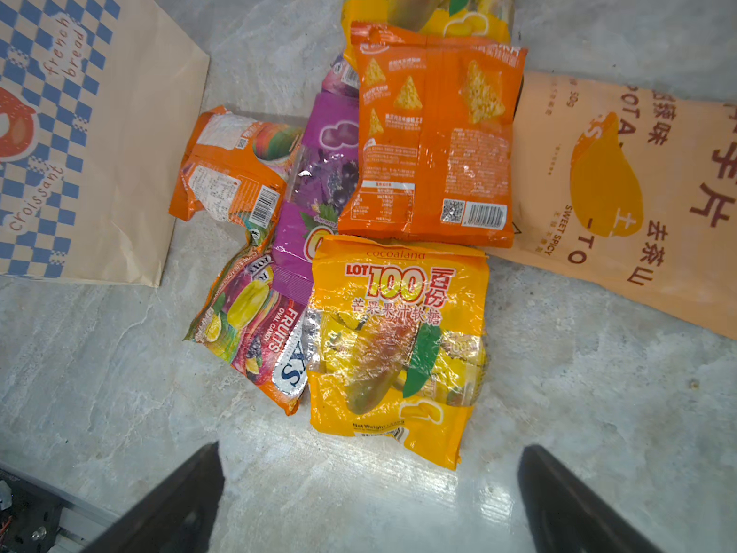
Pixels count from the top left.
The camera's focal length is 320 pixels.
Q: Should the hand be moved left or right to match up with the paper bag at (74, 85)?
A. left
B. right
A: A
Q: Should the hand be moved left or right to match up with the yellow mango packet at (394, 314)?
A. right
B. left
A: A
Q: Should the hand be moved left or right to match up with the tall orange chip packet at (441, 87)?
A. right
B. left
A: A
Q: Give the along-axis distance from the fingertip plane to the yellow mango packet at (394, 314).
A. 8 in
B. 6 in
C. 4 in
A: B
Q: Where is the paper bag at (74, 85) vertically relative to where my hand is pointing, in the wrist camera image?
A. up by 4 in
B. down by 4 in
A: A
Q: In this picture, how far from the camera is the paper bag at (74, 85)?
A. 10 in
B. 19 in
C. 6 in
A: A
